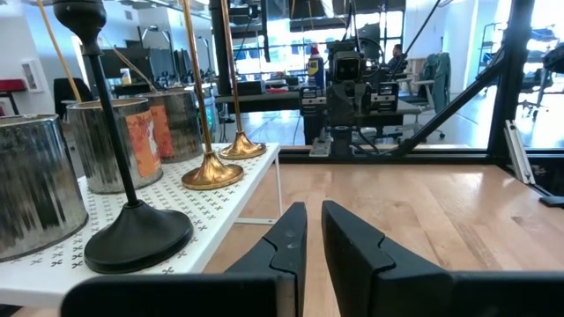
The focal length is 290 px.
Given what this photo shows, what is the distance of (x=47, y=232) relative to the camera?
7.80 inches

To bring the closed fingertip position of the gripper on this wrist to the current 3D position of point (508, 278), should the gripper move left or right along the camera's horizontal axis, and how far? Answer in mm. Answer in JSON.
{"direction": "right", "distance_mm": 18}

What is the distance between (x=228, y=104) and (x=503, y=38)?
2.789 feet

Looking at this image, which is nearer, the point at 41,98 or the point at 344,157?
the point at 344,157

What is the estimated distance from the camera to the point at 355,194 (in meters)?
0.558

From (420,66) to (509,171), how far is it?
405.9cm

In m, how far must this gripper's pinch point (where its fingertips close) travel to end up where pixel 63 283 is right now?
0.157

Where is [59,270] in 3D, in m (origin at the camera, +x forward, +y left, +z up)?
(0.174, 0.139, -0.068)

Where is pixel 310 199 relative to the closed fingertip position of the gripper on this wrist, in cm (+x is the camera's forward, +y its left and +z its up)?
(43.9, -4.0, -5.5)

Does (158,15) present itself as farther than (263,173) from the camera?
Yes

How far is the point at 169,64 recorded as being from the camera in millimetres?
4882

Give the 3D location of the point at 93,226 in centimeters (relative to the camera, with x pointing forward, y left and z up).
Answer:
(22.5, 15.1, -5.2)

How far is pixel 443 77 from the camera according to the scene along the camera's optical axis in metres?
3.670

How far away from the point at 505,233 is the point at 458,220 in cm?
6.0

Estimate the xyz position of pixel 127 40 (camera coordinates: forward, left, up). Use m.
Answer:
(4.502, 2.500, 1.913)

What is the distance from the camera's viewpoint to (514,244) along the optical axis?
1.251 ft

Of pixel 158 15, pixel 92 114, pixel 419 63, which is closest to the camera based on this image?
pixel 92 114

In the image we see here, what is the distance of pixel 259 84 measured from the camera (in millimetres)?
1123

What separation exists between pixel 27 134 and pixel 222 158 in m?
0.209

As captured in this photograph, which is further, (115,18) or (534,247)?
(115,18)

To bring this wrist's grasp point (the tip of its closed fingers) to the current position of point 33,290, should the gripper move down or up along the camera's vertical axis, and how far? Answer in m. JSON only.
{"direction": "down", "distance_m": 0.054}

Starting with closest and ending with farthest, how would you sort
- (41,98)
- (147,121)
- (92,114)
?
(92,114) → (147,121) → (41,98)

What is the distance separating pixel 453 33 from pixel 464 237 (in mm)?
4494

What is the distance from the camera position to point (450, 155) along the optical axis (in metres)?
0.694

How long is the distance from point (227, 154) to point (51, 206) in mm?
202

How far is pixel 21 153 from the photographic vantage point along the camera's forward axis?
0.181 metres

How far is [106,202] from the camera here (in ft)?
0.880
